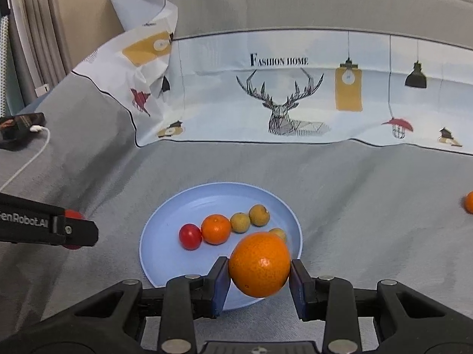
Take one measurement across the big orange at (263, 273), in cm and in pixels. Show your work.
Physical size ≈ 3.1 cm
Edge pixels: (249, 235), (271, 295)
Size in pixels = sqrt((271 - 249)^2 + (295 - 235)^2) = 64 px
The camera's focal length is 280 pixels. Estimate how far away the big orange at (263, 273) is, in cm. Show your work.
Depth = focal length * physical size / size in pixels = 280 * 3.1 / 64 = 13.6 cm
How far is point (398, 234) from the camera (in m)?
0.352
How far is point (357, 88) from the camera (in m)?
0.582
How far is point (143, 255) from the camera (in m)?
0.314
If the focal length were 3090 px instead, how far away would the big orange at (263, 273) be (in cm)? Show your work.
Depth = focal length * physical size / size in pixels = 3090 * 3.1 / 64 = 149.7 cm
